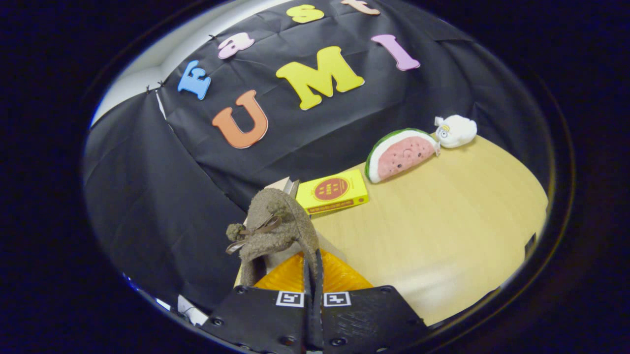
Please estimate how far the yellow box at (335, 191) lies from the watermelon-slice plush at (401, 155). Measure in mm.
around 281mm
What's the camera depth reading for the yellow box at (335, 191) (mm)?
around 566mm
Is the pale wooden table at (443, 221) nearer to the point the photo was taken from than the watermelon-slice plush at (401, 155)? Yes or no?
yes
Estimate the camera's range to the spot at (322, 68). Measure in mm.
around 583mm
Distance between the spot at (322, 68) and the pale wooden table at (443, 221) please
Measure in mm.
around 853mm
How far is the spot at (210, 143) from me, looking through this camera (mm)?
around 798mm
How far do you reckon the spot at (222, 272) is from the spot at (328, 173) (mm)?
around 1011mm
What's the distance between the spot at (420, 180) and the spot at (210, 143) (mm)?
around 1114mm
